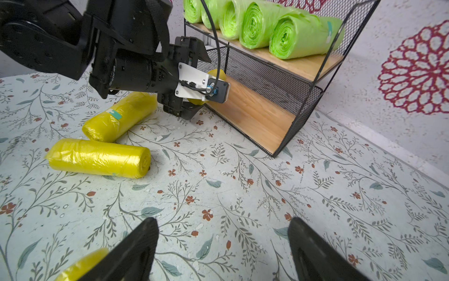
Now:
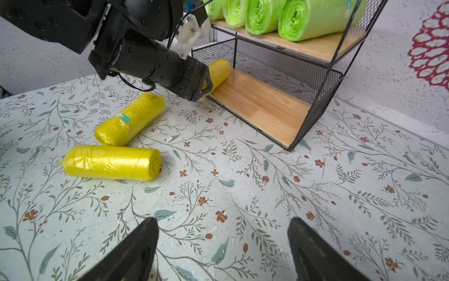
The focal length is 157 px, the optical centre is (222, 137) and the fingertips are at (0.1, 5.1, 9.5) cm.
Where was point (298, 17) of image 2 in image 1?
[287, 38]
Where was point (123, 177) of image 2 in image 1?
[112, 174]
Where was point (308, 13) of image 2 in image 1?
[296, 37]
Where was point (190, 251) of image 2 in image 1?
[176, 246]
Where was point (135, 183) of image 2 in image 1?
[123, 179]
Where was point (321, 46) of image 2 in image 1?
[306, 66]
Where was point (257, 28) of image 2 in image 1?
[250, 43]
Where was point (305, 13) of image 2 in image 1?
[294, 37]
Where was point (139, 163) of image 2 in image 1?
[129, 160]
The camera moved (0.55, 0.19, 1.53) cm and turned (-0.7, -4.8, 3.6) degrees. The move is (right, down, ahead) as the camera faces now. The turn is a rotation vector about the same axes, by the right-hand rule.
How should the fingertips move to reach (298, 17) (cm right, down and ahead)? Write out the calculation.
Same point in image 1: (287, 38)
Lens distortion: small
Without the rotation = (287, 38) rotated by (0.7, 4.8, -3.6) degrees = (297, 27)
Shift in y = 27 − 17 = 10 px
Pixels from centre = 27 − 137 = -110 px
Depth = (focal length × move down − pixels from centre × move ahead) ÷ shift = (157 × 0.19 − (-110) × 1.53) ÷ 10 = (29.83 − (-168.3)) ÷ 10 = 198.13 ÷ 10 = 19.8 cm
Right of the camera ≈ 9.6 cm
Down from the camera ≈ -14.1 cm
From the fingertips = (right, down, depth) − fingertips = (9.6, -14.1, 19.8) − (0.1, 5.1, 9.5) = (9.5, -19.2, 10.3) cm
Between the fingers? no
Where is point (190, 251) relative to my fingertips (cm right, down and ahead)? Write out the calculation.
Same point in image 1: (176, 246)
Lens distortion: small
Without the rotation = (176, 246) rotated by (0.7, 4.8, -3.6) degrees = (197, 243)
Shift in y = 243 − 251 = -8 px, too small to triangulate
Depth ≈ 20.0 cm
Right of the camera ≈ -4.2 cm
Down from the camera ≈ 13.5 cm
From the fingertips = (right, down, depth) − fingertips = (-4.2, 13.5, 20.0) − (0.1, 5.1, 9.5) = (-4.3, 8.4, 10.5) cm
Between the fingers? no
